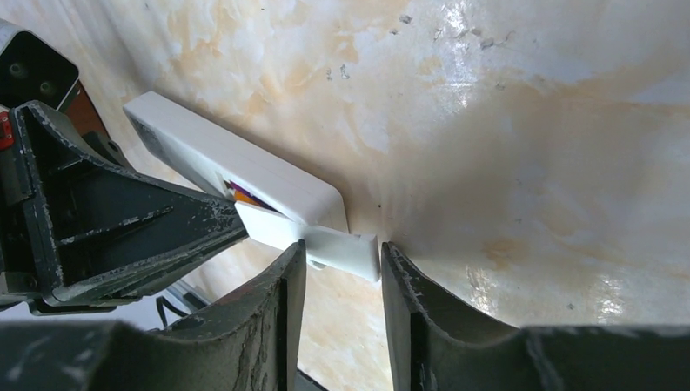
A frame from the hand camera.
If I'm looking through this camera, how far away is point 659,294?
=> Depth: 3.4 inches.
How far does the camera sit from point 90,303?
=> Somewhere near 7.0 inches.
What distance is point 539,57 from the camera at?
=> Depth: 3.1 inches.
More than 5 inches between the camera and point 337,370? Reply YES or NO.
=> YES
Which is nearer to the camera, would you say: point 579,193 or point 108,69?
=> Point 579,193 is nearer the lens.
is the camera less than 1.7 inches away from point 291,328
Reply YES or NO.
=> NO
